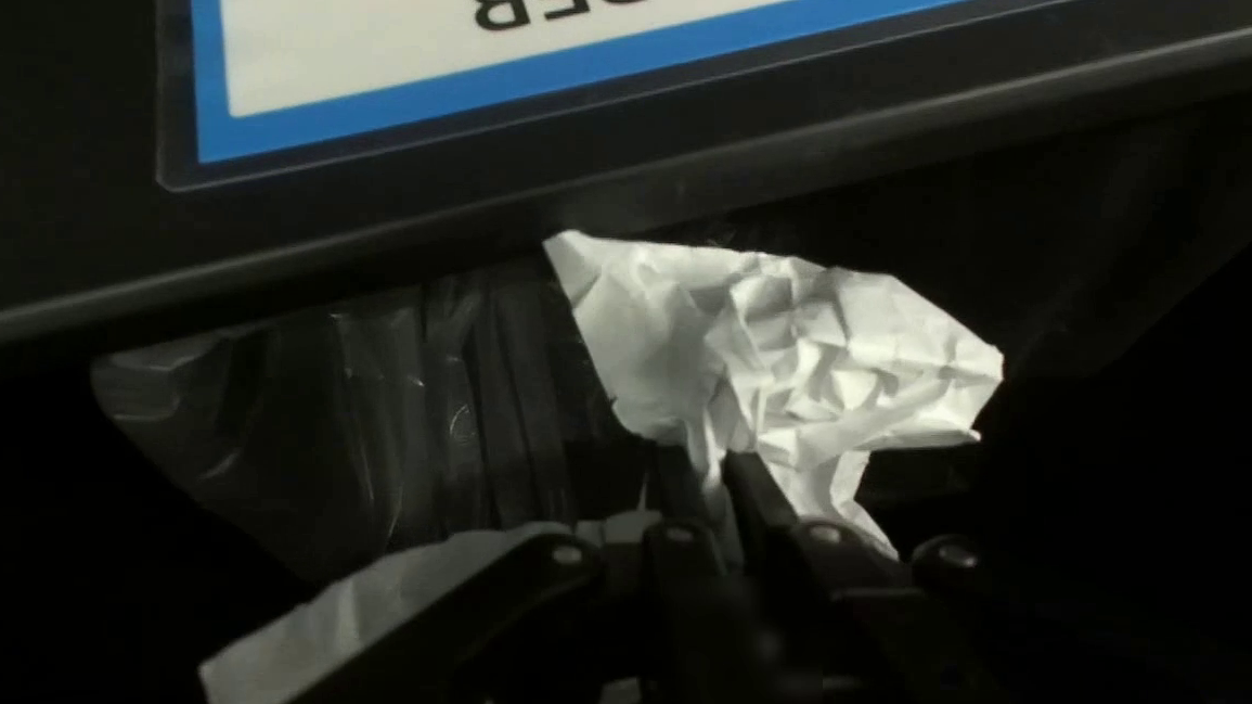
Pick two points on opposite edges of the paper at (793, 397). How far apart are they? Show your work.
True size ≈ 8.2 cm
Edges: (597, 371), (972, 421)
Size in pixels = √((972 - 597)² + (421 - 371)²) = 378 px
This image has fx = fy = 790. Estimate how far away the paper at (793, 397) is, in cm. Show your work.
Distance from the camera = focal length · true size / size in pixels = 790 · 8.2 / 378 = 17.1 cm
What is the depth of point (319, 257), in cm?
15.1
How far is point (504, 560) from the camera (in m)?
0.119
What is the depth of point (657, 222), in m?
0.165
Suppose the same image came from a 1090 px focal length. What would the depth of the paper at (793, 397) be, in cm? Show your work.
Distance from the camera = focal length · true size / size in pixels = 1090 · 8.2 / 378 = 23.6 cm
